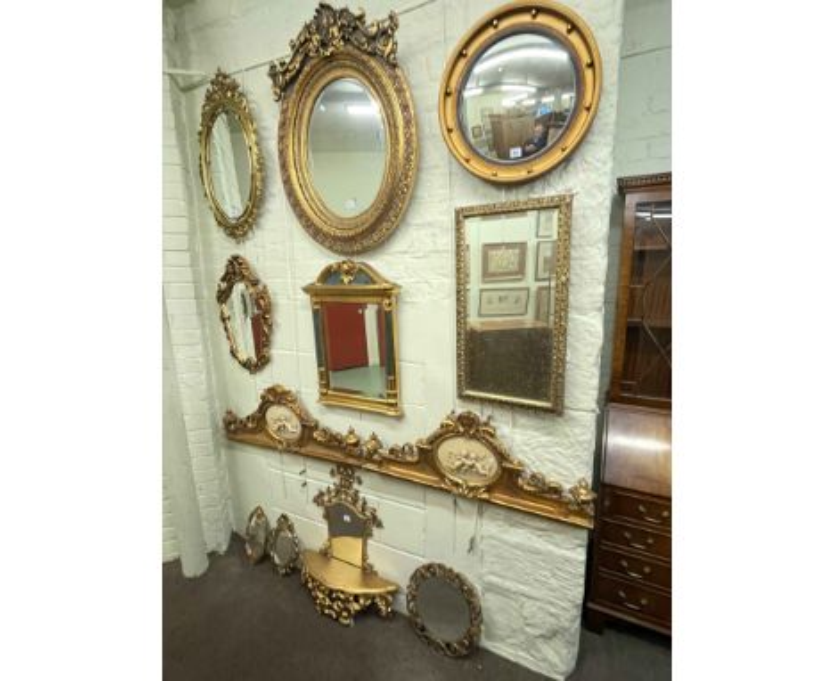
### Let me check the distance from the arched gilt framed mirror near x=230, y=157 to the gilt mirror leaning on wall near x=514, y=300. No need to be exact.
1.6 m

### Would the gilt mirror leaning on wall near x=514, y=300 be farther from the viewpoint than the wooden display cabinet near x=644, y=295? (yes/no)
No

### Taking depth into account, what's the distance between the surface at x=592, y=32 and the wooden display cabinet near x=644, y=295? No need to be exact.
1.1 m

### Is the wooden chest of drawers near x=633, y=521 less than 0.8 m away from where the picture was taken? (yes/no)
No

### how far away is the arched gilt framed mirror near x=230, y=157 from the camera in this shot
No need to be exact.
2.2 m

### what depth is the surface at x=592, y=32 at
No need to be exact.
1.4 m

